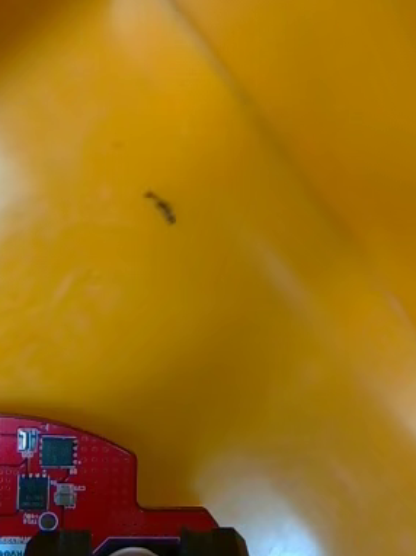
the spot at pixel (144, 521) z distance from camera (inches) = 4
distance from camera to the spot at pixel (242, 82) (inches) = 4
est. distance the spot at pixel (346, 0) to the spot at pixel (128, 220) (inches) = 2
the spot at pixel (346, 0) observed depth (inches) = 3
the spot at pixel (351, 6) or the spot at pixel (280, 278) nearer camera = spot at pixel (351, 6)
